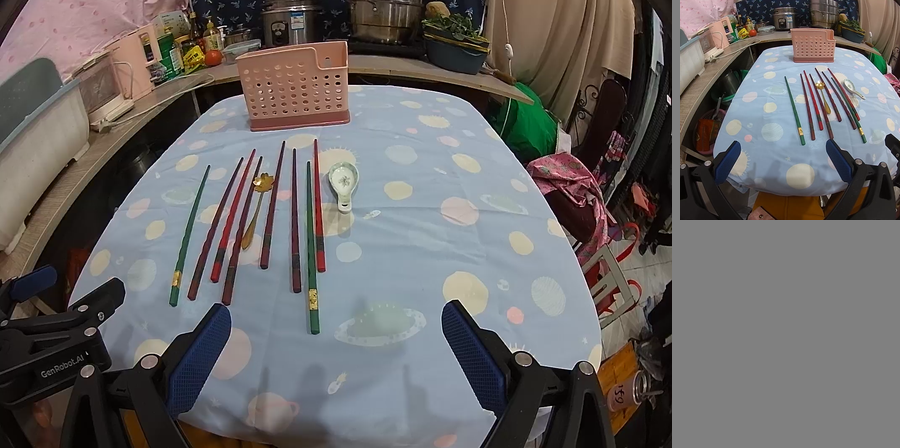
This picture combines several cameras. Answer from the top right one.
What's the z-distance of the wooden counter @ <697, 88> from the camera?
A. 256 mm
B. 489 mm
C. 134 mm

A

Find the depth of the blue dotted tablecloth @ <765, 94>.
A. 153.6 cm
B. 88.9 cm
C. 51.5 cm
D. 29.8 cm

D

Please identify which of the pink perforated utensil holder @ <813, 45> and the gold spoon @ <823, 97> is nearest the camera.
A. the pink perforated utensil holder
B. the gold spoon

B

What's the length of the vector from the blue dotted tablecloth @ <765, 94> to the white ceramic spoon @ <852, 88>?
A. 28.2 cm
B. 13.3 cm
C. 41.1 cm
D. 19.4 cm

A

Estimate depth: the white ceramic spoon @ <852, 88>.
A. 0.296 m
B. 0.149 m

A

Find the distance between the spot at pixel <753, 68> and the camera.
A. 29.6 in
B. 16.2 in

B

